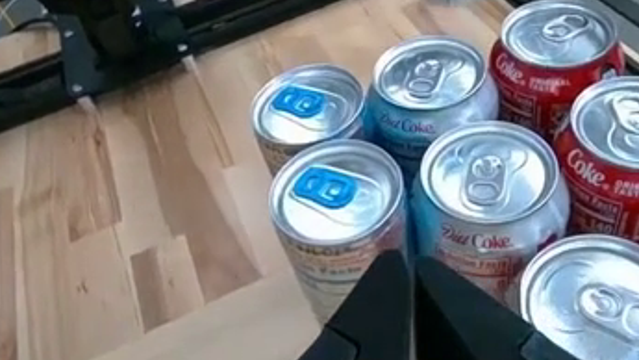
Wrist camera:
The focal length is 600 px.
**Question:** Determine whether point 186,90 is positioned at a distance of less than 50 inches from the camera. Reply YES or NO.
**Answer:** YES

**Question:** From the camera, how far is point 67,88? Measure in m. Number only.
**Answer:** 0.594

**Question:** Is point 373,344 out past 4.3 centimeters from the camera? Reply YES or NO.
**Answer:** YES

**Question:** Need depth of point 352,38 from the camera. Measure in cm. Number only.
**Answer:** 59.6

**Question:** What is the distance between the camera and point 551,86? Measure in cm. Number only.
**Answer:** 27.1

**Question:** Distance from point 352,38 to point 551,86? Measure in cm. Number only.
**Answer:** 34.8

